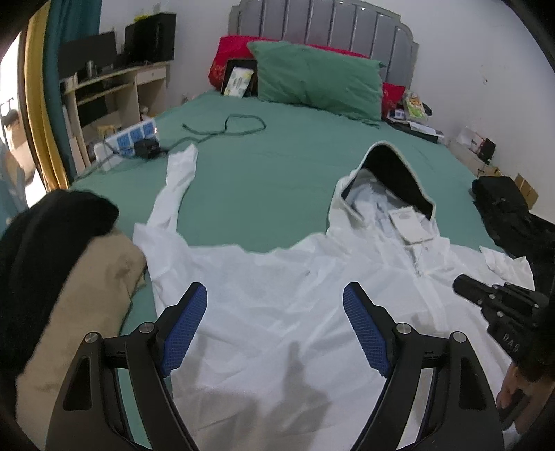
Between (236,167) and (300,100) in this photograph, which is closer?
(236,167)

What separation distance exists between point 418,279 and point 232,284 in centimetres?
25.6

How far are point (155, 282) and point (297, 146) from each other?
1.531ft

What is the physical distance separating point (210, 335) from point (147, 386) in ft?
0.497

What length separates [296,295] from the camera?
0.739 ft

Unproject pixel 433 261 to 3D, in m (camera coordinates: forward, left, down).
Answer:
(0.277, -0.258, 0.056)

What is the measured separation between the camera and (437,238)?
1.004ft

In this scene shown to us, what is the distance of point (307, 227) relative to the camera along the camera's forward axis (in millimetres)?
315

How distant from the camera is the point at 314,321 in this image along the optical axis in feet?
0.667

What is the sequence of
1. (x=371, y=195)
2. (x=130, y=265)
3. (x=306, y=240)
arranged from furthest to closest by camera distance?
(x=371, y=195) > (x=306, y=240) > (x=130, y=265)

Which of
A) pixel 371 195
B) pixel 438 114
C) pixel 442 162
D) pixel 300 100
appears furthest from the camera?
pixel 438 114

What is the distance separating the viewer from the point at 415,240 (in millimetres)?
307

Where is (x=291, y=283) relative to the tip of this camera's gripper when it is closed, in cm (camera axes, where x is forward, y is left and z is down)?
(10.4, -1.8, 2.9)

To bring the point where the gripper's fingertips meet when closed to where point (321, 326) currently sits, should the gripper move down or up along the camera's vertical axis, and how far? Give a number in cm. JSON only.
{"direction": "down", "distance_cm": 6.7}

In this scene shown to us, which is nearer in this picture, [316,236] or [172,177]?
[316,236]

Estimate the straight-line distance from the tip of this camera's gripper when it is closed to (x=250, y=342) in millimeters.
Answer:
93

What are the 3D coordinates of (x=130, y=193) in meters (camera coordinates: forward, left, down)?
(0.335, 0.274, -0.065)

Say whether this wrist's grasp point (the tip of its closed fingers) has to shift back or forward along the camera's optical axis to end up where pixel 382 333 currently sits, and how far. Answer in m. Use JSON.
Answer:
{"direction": "back", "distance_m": 0.063}

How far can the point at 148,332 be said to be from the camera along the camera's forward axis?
65 mm

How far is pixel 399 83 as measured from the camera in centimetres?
122.3

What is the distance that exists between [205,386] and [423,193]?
1.442ft

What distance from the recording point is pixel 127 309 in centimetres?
18.1

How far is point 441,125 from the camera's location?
1.438 meters

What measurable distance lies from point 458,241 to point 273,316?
417 mm

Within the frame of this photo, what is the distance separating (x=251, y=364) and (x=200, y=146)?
49.2 centimetres

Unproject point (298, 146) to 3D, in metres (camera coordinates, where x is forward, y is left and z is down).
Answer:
(0.539, -0.062, -0.215)

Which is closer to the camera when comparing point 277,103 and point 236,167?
point 236,167
